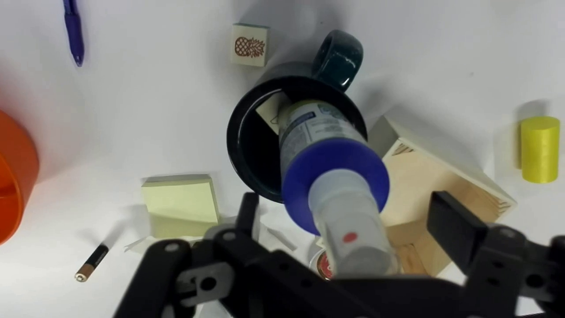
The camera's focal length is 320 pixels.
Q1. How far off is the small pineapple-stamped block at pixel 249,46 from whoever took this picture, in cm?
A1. 27.0 centimetres or so.

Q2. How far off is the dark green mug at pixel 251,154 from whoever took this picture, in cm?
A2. 26.2 centimetres or so.

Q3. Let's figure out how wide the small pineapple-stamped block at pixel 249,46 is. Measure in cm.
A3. Just about 3.1 centimetres.

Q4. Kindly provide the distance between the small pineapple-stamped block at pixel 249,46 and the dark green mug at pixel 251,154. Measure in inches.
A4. Roughly 3.6 inches in a straight line.

